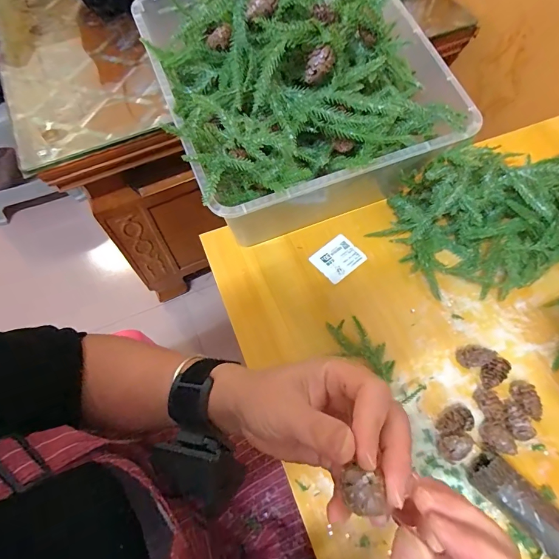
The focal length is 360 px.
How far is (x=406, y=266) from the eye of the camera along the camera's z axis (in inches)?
17.86

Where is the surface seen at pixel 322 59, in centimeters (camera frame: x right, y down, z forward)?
(3.9, -19.8, 32.8)

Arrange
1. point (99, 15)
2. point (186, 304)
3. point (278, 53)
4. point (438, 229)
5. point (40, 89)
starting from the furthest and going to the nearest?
point (186, 304), point (99, 15), point (40, 89), point (438, 229), point (278, 53)

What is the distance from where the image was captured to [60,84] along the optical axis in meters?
0.590

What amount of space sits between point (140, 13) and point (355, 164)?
0.306 meters

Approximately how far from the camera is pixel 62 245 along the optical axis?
1353 millimetres

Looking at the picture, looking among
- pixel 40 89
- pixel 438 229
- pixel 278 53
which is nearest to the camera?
pixel 278 53

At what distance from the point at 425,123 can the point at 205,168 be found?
23.9 centimetres

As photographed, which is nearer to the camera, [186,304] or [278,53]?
[278,53]

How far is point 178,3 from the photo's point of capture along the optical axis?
1.331ft

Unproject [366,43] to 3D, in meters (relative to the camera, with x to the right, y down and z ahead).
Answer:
(0.089, -0.243, 0.374)

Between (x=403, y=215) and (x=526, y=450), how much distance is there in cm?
28.1

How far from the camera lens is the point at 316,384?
8.45 inches

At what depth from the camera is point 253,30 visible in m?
0.346

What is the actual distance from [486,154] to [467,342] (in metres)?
0.206

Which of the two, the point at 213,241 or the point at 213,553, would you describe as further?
the point at 213,241

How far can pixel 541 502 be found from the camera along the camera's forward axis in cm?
31.9

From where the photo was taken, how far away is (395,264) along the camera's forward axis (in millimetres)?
457

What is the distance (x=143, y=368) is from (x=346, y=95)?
313 mm

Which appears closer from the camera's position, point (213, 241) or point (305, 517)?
point (305, 517)

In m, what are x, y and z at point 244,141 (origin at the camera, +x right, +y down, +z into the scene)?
(-0.029, -0.116, 0.306)

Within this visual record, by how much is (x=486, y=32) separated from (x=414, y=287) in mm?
553

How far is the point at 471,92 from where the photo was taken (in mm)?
738
